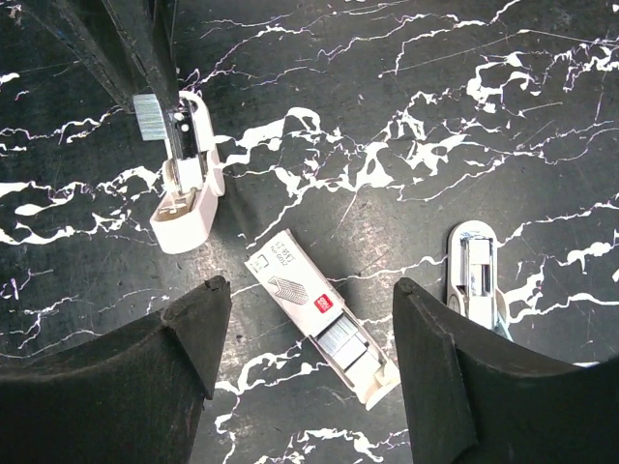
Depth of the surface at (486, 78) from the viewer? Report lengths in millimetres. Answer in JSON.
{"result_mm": 253}
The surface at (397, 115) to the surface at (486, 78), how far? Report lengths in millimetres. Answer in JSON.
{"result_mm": 61}
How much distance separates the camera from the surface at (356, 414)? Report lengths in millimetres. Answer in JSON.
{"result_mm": 248}
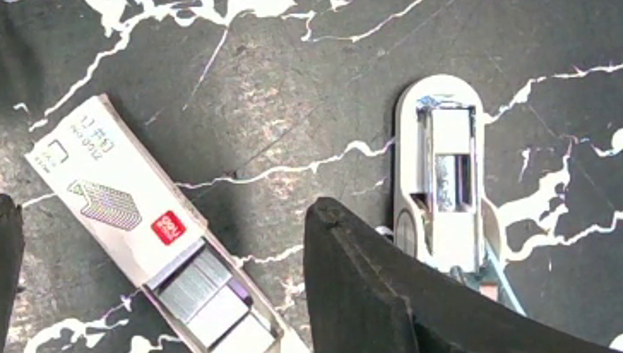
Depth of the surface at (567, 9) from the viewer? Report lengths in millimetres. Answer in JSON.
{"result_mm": 263}
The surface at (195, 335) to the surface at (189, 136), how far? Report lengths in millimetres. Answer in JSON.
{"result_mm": 64}
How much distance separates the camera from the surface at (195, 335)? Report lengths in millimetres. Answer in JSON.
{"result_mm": 238}
